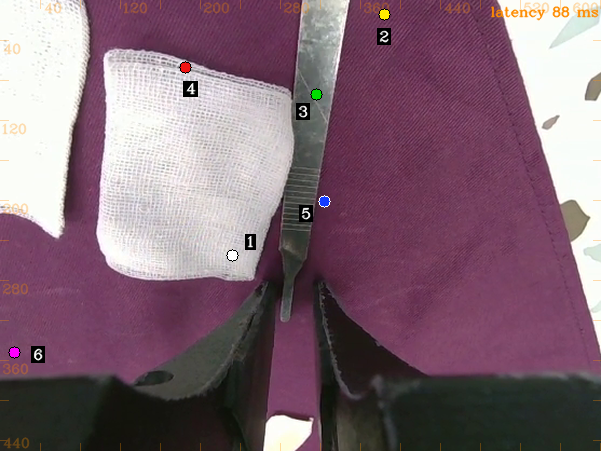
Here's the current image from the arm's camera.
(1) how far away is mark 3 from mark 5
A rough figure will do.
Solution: 33 millimetres
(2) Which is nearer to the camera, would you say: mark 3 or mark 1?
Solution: mark 3
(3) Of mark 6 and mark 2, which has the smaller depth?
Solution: mark 2
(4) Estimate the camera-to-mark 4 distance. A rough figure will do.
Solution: 102 millimetres
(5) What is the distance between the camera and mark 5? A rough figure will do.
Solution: 128 millimetres
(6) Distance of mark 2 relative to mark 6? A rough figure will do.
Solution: 175 millimetres
